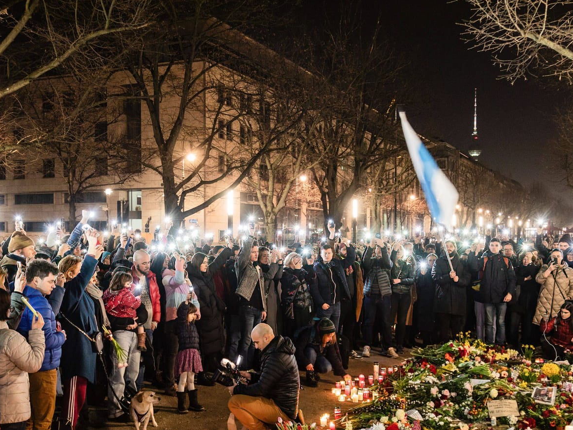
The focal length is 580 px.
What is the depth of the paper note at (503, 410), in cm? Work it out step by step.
Opposite edges: (487, 409), (518, 407)
Physical size ≈ 35.7 cm
Size in pixels = √((518 − 487)² + (409 − 407)²) = 31 px
Distance from the camera = focal length × physical size / size in pixels = 580 × 35.7 / 31 = 667.9 cm
